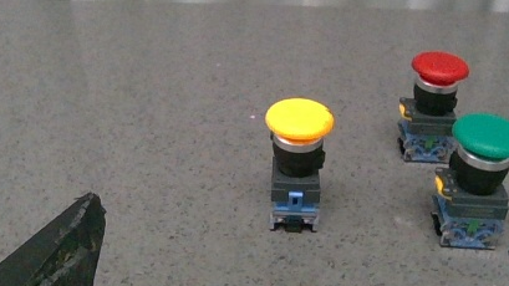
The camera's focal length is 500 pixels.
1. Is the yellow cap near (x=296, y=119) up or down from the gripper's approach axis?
down
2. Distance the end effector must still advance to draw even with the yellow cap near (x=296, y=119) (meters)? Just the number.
0.159
